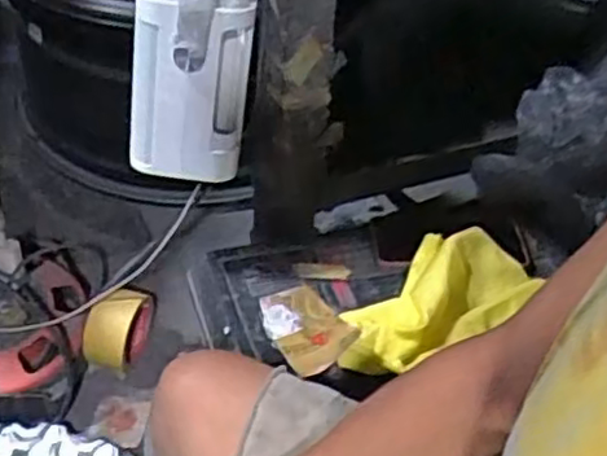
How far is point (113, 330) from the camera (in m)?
0.925
